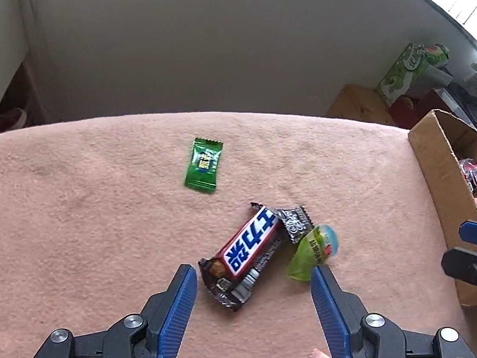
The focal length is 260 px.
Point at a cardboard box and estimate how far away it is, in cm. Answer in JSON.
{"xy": [441, 138], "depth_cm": 26.1}
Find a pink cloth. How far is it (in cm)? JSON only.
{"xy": [43, 229], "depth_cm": 15.1}
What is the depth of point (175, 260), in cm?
17.5
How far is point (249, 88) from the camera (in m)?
0.75
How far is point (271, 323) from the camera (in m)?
0.17
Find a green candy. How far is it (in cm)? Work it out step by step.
Position in the image: (200, 177)
Edges: (190, 162), (217, 167)
Apparent span = √((217 − 190)² + (167 − 162)²) = 27 px
Physical span ≈ 2.2 cm
Distance = focal length × physical span / apparent span = 260 × 2.2 / 27 = 21.2 cm
